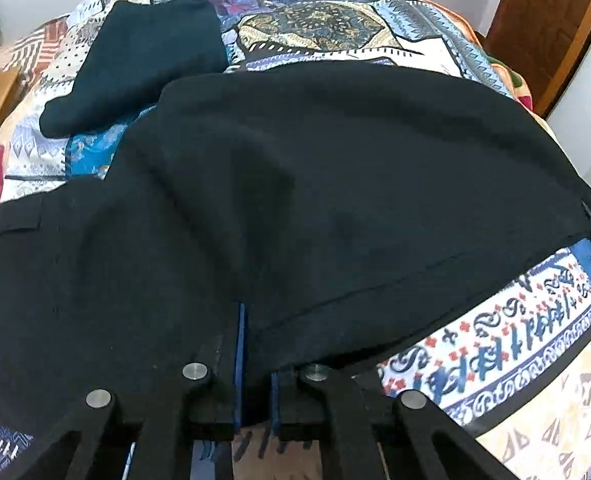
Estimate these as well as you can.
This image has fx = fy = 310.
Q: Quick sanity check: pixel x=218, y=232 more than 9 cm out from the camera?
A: yes
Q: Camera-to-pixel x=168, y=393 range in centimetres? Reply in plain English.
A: It's about 6 cm away.
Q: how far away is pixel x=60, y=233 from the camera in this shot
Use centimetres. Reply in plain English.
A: I'd estimate 17 cm.
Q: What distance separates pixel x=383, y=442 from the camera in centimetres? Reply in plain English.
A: Approximately 7 cm.
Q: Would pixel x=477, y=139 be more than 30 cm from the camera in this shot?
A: no
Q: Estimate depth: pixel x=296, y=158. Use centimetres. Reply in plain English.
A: Roughly 16 cm from the viewpoint.
